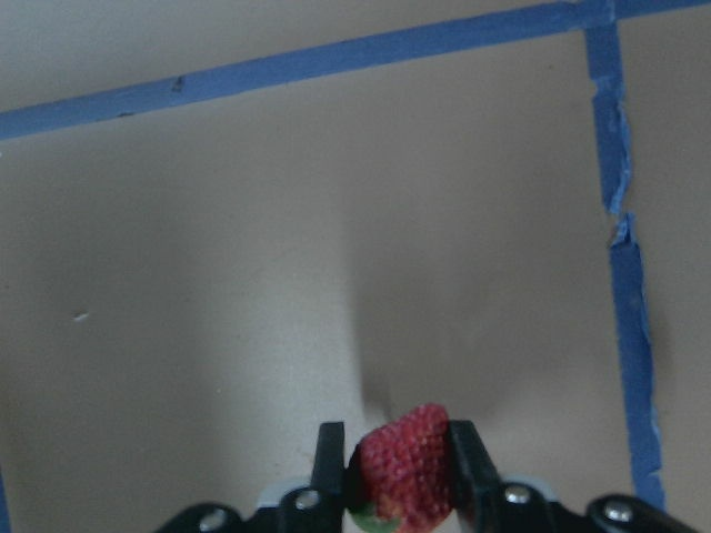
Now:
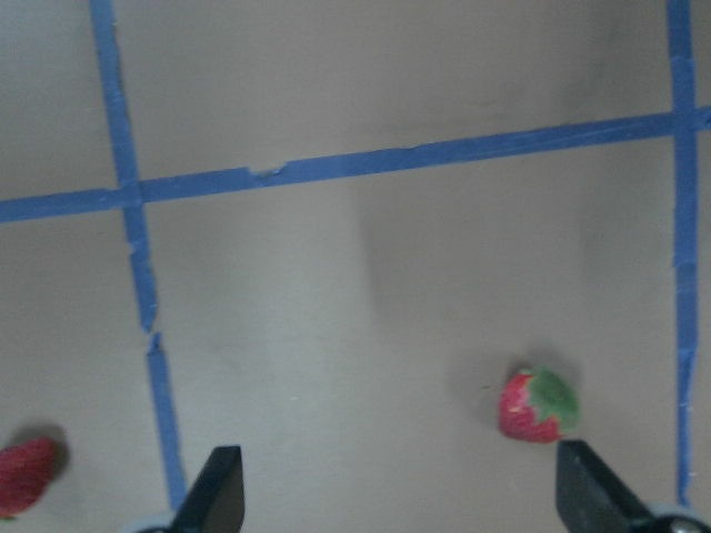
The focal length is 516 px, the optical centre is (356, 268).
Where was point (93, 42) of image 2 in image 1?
out of view
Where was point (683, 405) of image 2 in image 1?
out of view
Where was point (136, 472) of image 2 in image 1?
[583, 430]
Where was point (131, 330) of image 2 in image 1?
[589, 210]
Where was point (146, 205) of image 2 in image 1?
[621, 23]
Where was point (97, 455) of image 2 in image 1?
[524, 404]
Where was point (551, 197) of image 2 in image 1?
out of view
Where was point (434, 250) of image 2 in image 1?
out of view
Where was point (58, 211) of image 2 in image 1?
[488, 40]
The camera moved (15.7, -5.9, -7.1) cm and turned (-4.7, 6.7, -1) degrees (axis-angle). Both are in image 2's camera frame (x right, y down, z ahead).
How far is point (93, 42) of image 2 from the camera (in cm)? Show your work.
Match in image 1: out of view, so can't triangulate
Depth by eye ≈ 22.0 cm
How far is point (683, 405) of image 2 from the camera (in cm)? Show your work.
Match in image 1: out of view, so can't triangulate
Depth by eye ≈ 23.9 cm
